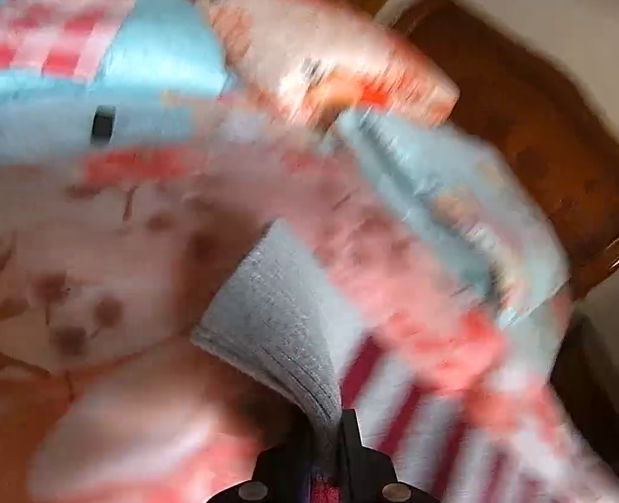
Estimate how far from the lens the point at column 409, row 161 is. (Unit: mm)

642 millimeters

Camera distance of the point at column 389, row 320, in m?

0.190 meters

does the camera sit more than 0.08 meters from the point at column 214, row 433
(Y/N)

Y

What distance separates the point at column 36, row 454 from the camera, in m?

0.074 meters

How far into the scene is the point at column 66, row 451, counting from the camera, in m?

0.080 meters

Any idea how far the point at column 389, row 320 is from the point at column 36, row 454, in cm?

17.1 centimeters

